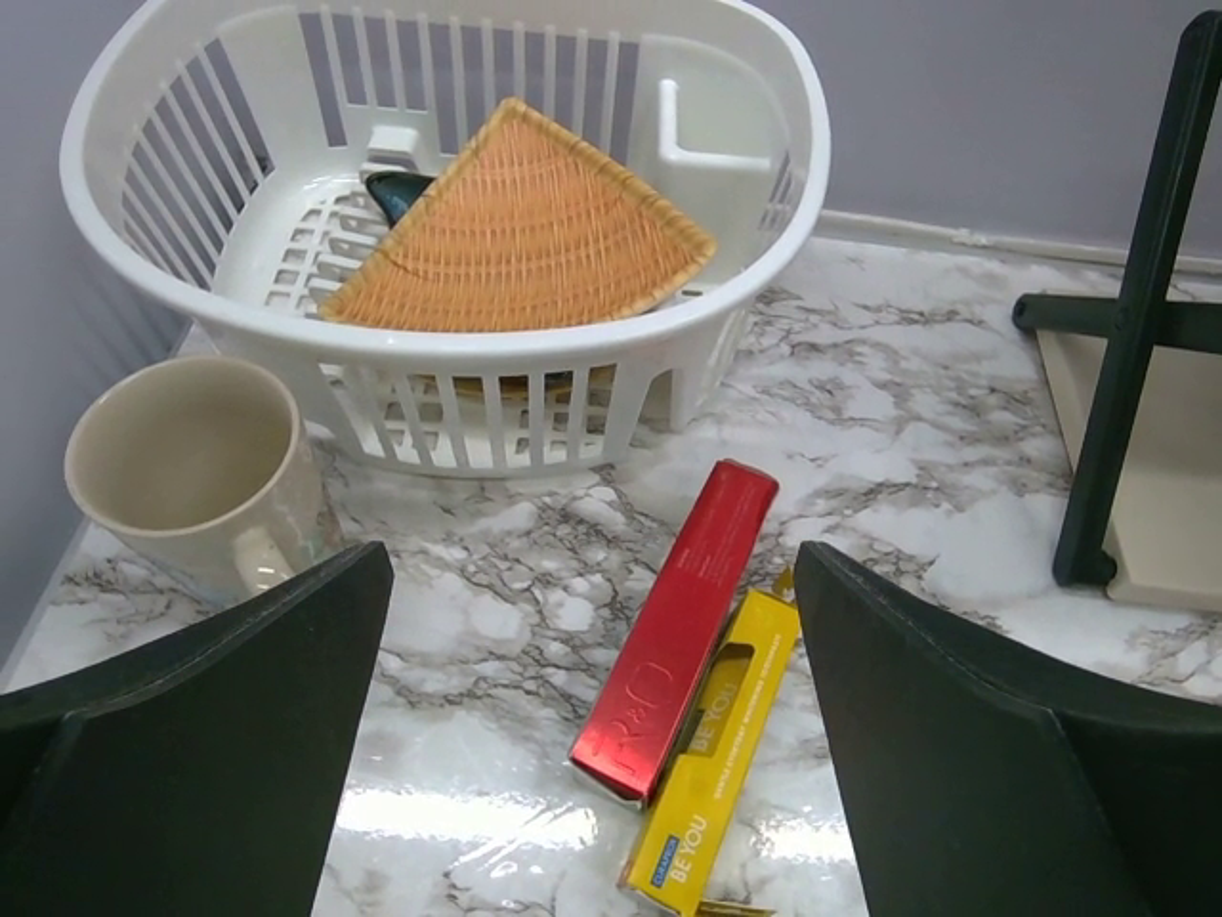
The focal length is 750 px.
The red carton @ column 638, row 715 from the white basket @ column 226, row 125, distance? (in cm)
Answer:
47.4
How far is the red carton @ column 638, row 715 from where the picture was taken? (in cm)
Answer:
35.7
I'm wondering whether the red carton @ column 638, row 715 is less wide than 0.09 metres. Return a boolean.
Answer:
True
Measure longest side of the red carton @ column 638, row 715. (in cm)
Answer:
18.6
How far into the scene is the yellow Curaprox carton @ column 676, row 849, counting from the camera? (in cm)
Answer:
33.6
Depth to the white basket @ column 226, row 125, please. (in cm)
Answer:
50.8
